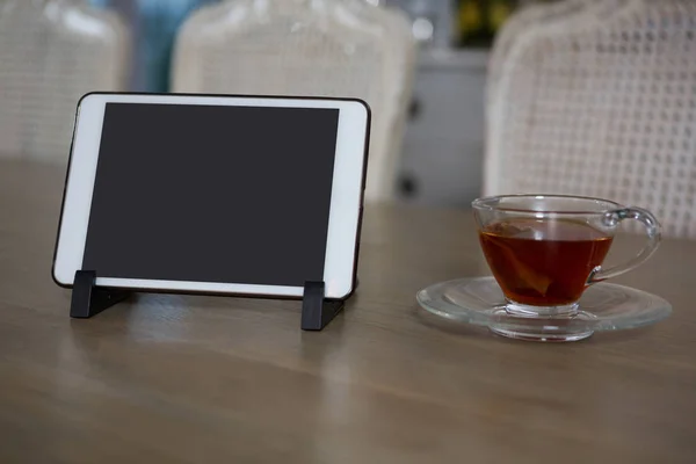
Depth estimate for the glass teacup at <553, 248>, please. Use inches. Return JSON.

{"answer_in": 33.2}

What's the camera's distance to the glass saucer at <534, 328>, in inches? Return JSON.

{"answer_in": 31.5}

how long is the glass saucer at <534, 328>
Use inches. Return JSON.

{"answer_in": 6.0}

Tell me how far into the scene the black tablet stand at <109, 298> sits, measured from the camera. Use inches. Return JSON.

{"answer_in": 33.8}

Among the black tablet stand at <109, 298> and the tea cup rim at <541, 196>, which one is larger lengthwise? Return JSON.

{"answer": "black tablet stand"}

Length of the glass teacup at <553, 248> (longest side), in inches? Return JSON.

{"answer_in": 4.2}

